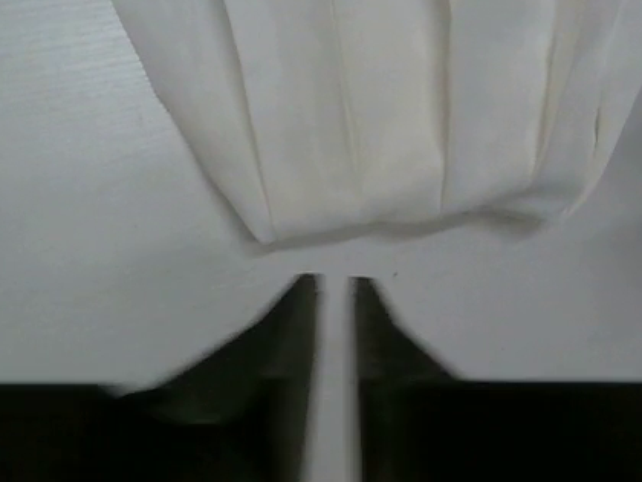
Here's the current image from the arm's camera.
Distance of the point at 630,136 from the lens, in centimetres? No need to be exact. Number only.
39
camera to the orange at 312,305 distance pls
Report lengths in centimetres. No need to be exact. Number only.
no orange in this image
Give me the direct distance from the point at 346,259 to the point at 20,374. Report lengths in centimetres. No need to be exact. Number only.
18
